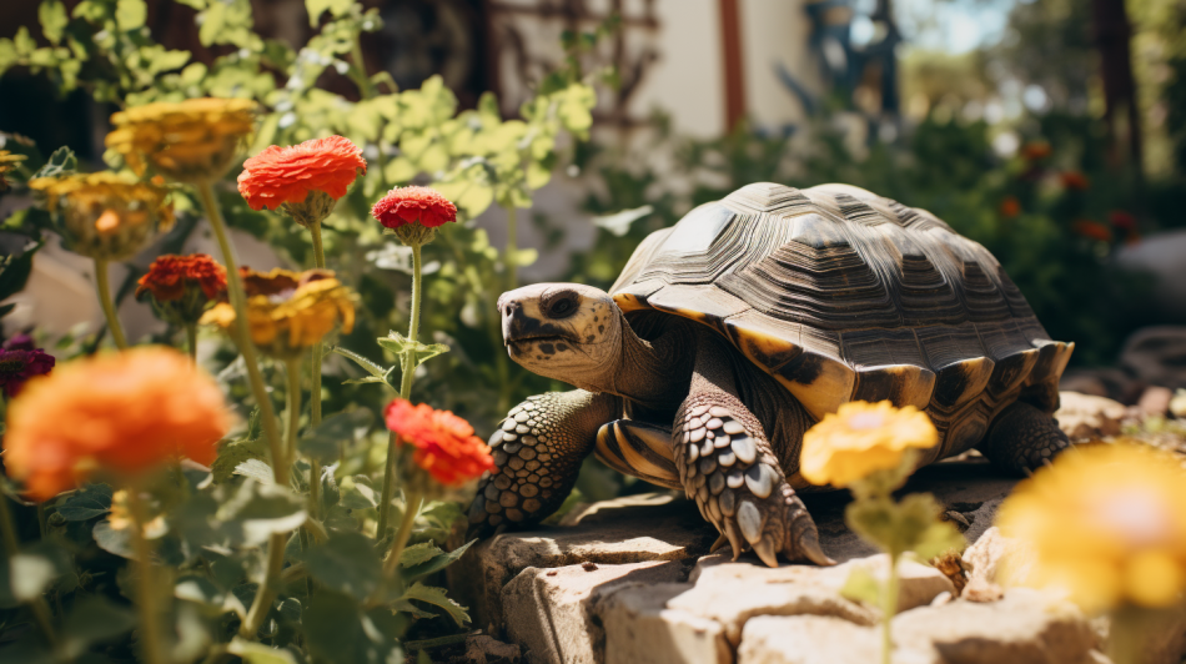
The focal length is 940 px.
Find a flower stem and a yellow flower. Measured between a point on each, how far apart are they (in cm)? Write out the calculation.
Flower stem: pixel (245, 337), depth ≈ 33.5 cm
Yellow flower: pixel (289, 310), depth ≈ 32.4 cm
Gap in the image plane ≈ 2.1 cm
Depth gap = 33.5 − 32.4 = 1.1 cm
Distance = √(gap in the image plane² + depth gap²) = √(2.1² + 1.1²) = 2.4 cm
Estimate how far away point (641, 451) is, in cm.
48.2
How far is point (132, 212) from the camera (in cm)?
34.7
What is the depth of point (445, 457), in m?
0.342
